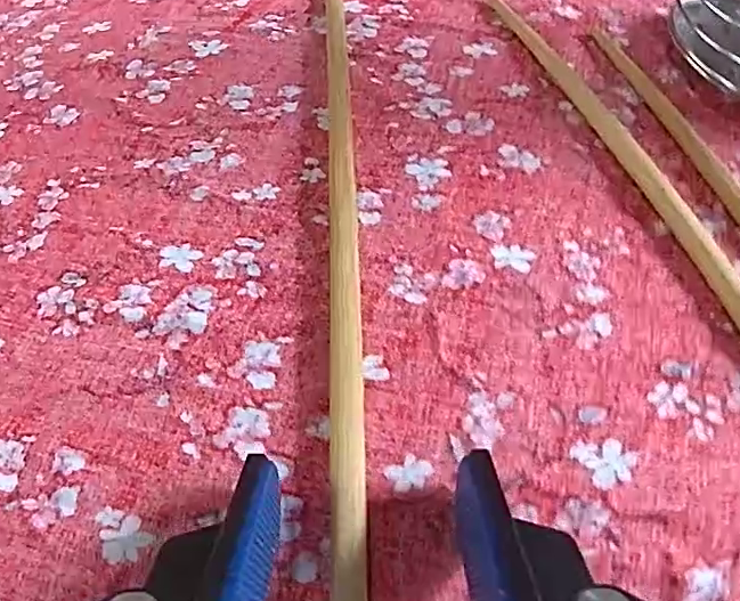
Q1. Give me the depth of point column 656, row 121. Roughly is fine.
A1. about 194 millimetres

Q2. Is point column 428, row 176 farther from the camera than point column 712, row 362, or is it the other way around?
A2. point column 428, row 176

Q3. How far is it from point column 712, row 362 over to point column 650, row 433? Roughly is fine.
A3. about 25 millimetres

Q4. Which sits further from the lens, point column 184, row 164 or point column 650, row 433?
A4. point column 184, row 164

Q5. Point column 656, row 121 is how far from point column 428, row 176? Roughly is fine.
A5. about 76 millimetres

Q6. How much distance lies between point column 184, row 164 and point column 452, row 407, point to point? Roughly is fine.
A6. about 99 millimetres

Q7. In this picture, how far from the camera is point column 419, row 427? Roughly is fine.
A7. about 133 millimetres

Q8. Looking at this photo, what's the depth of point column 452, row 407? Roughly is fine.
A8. about 135 millimetres

